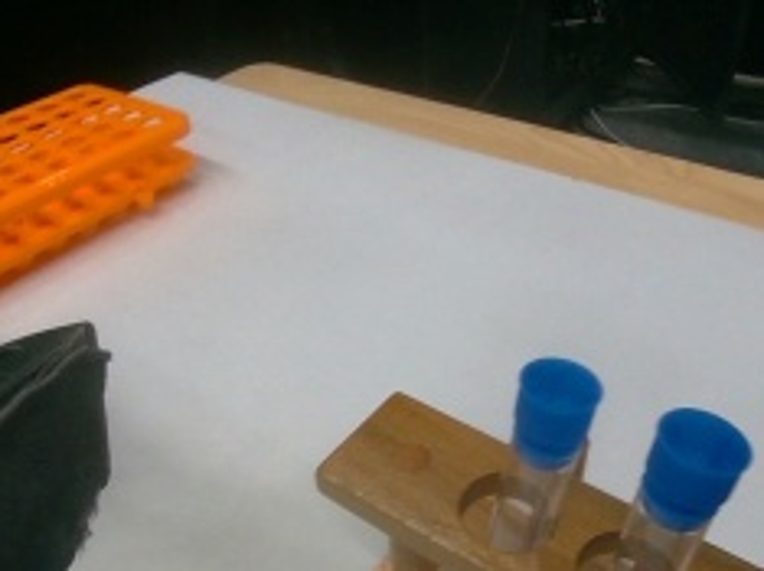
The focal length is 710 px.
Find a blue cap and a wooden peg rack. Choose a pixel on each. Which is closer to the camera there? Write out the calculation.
Blue cap: at (700, 451), depth: about 12.6 cm
Wooden peg rack: at (413, 474), depth: about 17.3 cm
Comparison: 12.6 < 17.3
Closer: blue cap
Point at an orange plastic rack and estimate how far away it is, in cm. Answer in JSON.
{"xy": [50, 171], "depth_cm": 41.0}
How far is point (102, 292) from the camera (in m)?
0.392
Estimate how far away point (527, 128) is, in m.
0.552
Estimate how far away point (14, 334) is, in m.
0.369
